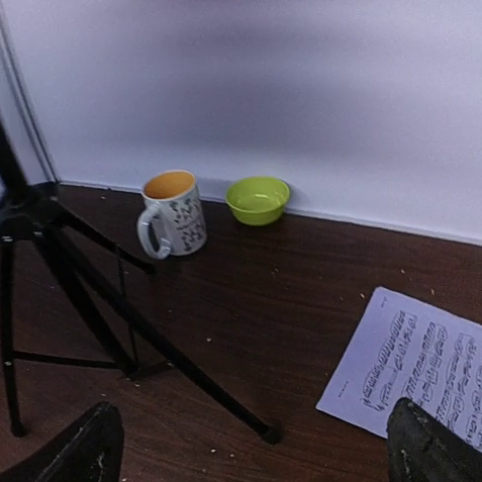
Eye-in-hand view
Moving the page over to the mug requires a horizontal shift in the frame to the left.
Sliding the page over to the mug would move it in the image in this vertical direction: up.
